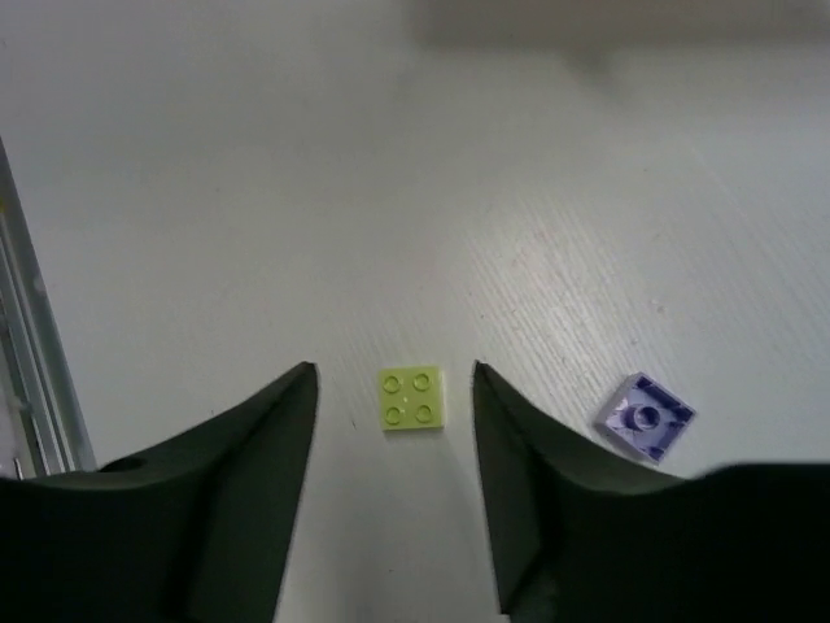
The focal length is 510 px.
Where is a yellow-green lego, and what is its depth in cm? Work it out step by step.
Location: (410, 390)
Opposite edges: (409, 367), (412, 428)
Span in the image = sqrt((412 - 409)^2 + (428 - 367)^2) = 61 px
Physical span: about 3.1 cm
Depth = focal length * physical span / span in the image = 510 * 3.1 / 61 = 25.9 cm
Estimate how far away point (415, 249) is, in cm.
29.7
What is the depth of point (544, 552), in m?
0.066
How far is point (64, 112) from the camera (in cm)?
35.6
